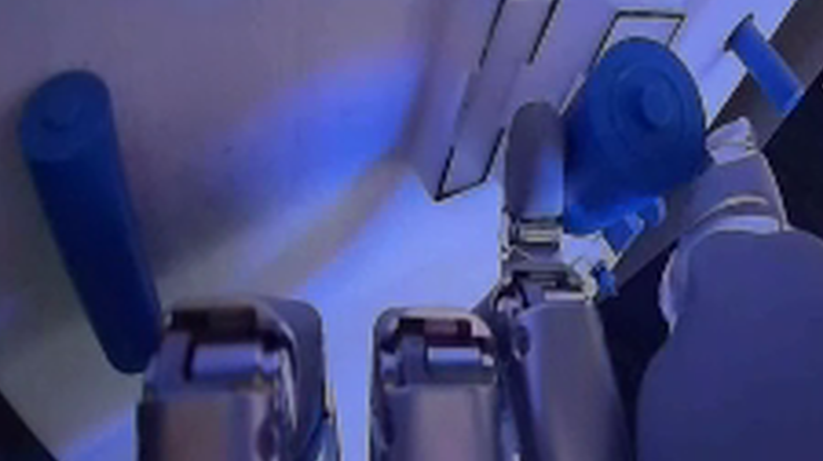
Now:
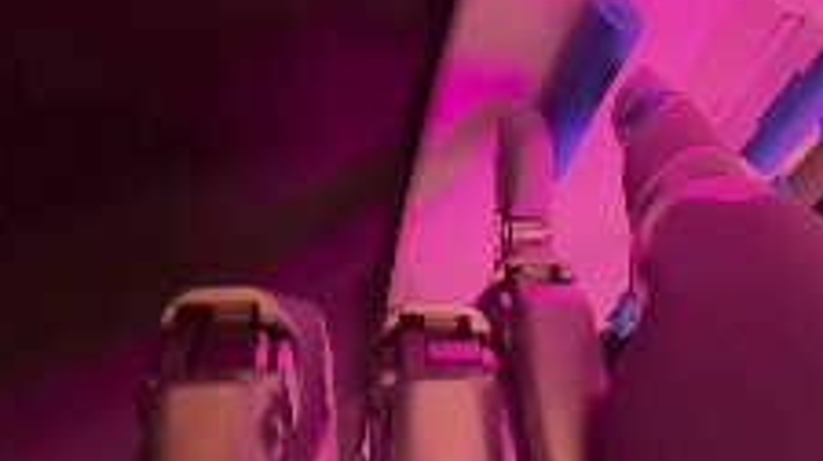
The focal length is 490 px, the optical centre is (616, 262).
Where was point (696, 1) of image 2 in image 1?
[329, 20]
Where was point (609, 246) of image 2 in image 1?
hidden
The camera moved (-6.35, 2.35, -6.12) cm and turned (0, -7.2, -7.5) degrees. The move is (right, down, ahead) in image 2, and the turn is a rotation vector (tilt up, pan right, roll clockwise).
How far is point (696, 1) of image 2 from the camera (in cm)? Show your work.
Match in image 1: (329, 20)
Lens distortion: too large to triangulate
Depth by eye ≈ 14.5 cm
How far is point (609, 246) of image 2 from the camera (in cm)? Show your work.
Match in image 1: hidden, so can't triangulate
Depth by eye ≈ 27.7 cm
